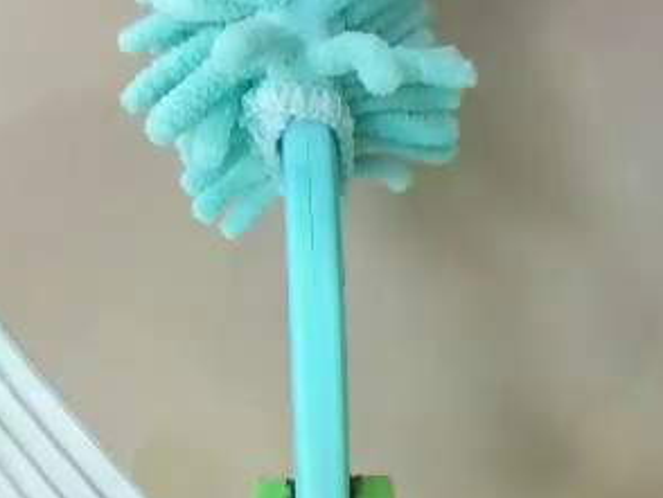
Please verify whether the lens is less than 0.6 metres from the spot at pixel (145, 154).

Yes

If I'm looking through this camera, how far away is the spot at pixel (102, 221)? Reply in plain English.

The camera is 0.376 metres from the spot at pixel (102, 221).

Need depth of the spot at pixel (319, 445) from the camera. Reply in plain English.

Roughly 0.129 metres from the viewpoint.

